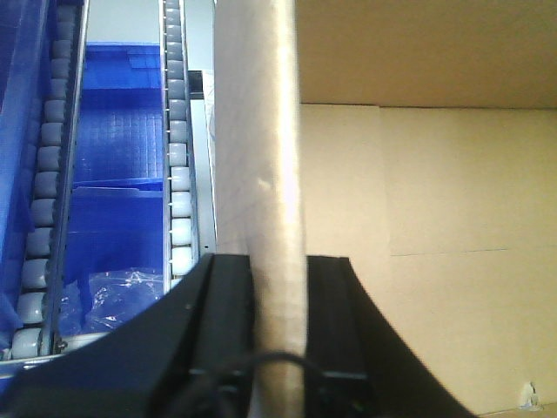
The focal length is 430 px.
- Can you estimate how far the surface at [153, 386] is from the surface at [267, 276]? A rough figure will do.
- 4 centimeters
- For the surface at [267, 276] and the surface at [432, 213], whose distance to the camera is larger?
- the surface at [432, 213]
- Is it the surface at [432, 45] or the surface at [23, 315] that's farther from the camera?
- the surface at [23, 315]
